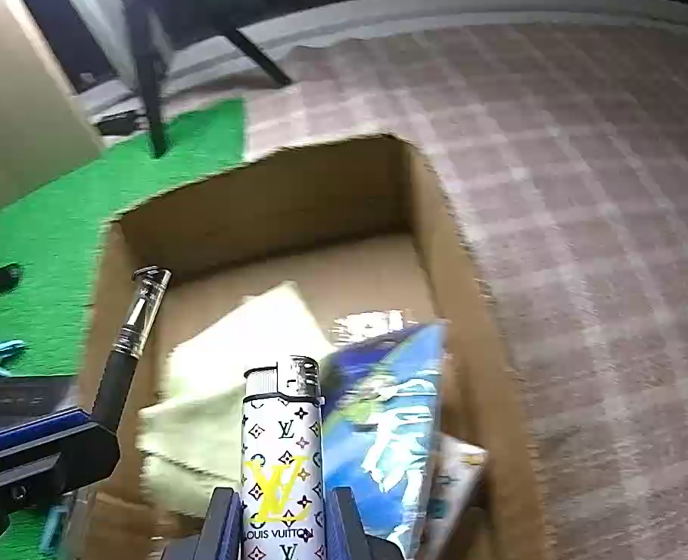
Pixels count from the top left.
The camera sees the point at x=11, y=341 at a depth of 273 mm.
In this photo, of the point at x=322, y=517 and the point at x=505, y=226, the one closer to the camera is the point at x=322, y=517.
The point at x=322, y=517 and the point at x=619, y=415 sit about 160 mm from each other.
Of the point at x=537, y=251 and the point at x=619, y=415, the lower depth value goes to the point at x=619, y=415.
